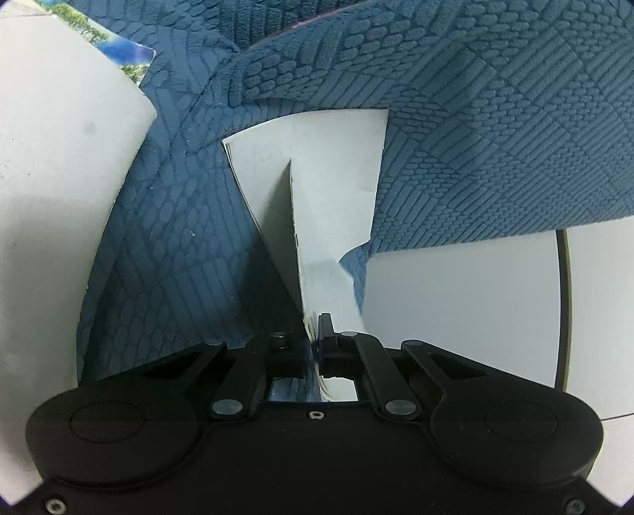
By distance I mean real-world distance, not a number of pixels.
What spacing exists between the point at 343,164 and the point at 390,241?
0.173 meters

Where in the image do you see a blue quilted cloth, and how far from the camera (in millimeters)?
(495,131), 222 millimeters

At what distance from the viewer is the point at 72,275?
3.24 inches

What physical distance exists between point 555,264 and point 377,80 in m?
0.442

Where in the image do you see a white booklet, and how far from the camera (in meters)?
(329, 222), 0.332 meters

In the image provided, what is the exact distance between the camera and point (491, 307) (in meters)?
0.428

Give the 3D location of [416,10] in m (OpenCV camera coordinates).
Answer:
(0.068, -0.158, 0.135)

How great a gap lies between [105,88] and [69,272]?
76mm

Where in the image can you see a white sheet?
(60, 159)

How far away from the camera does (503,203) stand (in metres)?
0.320

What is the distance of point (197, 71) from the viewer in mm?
171

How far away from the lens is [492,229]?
0.368 metres

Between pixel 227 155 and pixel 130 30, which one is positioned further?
pixel 227 155

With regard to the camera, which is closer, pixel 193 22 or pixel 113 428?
pixel 113 428

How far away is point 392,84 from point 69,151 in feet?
0.754

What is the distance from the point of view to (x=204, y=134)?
0.187 m

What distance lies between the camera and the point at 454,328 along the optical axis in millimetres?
449

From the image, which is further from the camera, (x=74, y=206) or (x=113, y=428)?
(x=74, y=206)

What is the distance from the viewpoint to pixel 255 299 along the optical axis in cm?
24.1

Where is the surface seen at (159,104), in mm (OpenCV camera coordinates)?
(-94, -91, 149)
